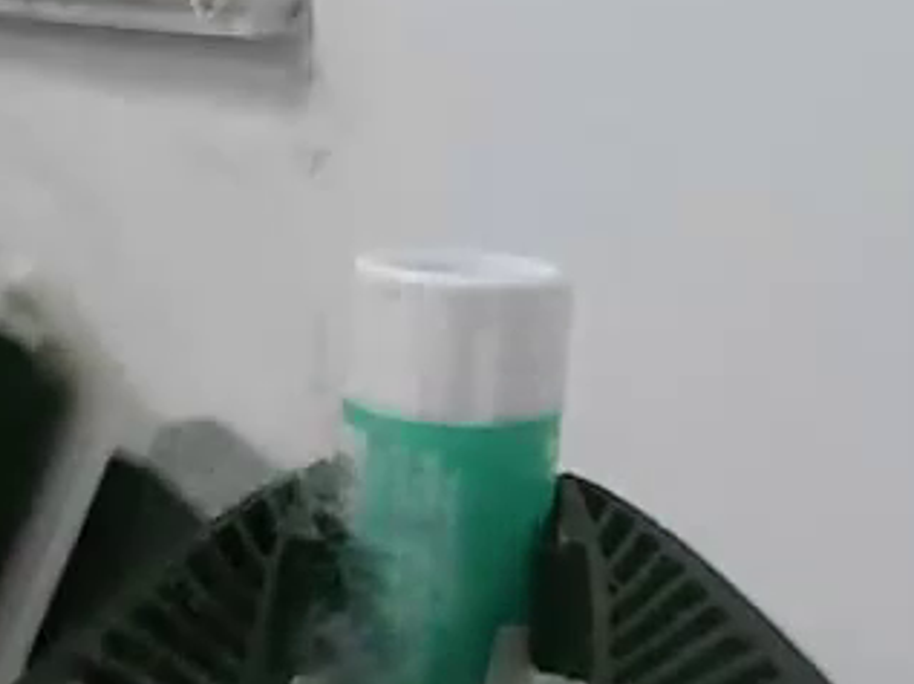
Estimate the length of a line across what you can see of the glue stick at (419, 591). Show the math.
Actual span ≈ 1.7 cm
Edges: (353, 586), (528, 600)
Span in the image = √((528 − 353)² + (600 − 586)²) = 176 px
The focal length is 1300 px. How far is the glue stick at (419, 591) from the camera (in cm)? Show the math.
Depth = focal length × actual span / span in the image = 1300 × 1.7 / 176 = 12.6 cm
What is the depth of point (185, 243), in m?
0.709
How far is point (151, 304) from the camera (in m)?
0.740
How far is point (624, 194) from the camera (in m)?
0.511
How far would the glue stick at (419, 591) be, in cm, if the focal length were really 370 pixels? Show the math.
Depth = focal length × actual span / span in the image = 370 × 1.7 / 176 = 3.6 cm
